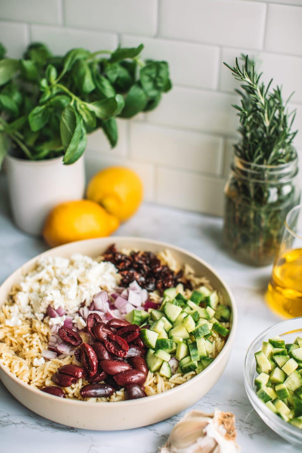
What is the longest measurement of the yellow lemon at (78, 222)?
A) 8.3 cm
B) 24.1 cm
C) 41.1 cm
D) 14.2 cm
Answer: A) 8.3 cm
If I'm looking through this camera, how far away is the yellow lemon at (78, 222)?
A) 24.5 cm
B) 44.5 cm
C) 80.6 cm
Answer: C) 80.6 cm
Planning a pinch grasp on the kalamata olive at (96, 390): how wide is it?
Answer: 1.2 cm
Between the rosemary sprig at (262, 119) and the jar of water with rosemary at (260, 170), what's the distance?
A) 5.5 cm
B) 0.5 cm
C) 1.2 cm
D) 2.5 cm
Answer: A) 5.5 cm
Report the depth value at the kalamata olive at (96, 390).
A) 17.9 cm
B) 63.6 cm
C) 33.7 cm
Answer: B) 63.6 cm
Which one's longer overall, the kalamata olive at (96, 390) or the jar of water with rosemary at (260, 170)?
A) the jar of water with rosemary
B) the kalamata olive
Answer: A) the jar of water with rosemary
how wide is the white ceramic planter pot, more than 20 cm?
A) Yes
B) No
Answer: B) No
